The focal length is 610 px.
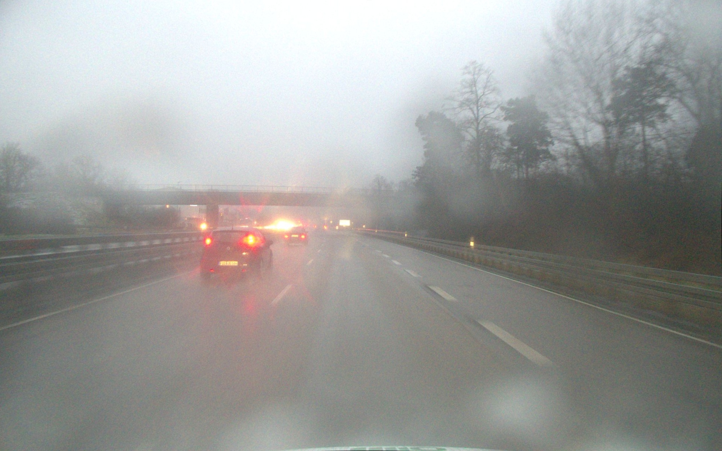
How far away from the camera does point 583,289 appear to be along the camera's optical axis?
17493 mm

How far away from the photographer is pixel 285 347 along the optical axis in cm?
781

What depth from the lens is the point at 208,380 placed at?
609cm

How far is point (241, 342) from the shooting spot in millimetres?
7890

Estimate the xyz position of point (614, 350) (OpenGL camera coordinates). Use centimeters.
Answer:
(334, -165, -820)

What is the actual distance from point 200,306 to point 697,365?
11.1 m

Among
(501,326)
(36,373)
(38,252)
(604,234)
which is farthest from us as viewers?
(604,234)

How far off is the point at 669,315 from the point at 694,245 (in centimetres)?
1126

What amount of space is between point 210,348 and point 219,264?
7.61 meters

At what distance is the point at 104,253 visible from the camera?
1621 cm

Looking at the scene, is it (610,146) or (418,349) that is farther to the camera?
(610,146)

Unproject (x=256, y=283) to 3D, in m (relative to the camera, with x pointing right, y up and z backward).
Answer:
(-2.78, -1.47, -15.25)

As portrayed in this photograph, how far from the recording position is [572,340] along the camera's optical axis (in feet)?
29.1

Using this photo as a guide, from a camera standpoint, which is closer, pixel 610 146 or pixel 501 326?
pixel 501 326

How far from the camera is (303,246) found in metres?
44.2

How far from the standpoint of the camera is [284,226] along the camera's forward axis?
143 feet

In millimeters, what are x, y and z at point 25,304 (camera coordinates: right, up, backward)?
(-6186, -1433, -11006)

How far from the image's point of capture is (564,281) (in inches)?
777

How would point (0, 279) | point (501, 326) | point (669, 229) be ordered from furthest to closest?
point (669, 229) > point (0, 279) > point (501, 326)

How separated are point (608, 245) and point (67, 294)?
82.0ft

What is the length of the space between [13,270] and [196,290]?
4646 mm

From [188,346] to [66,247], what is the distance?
302 inches

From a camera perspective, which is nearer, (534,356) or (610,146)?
(534,356)
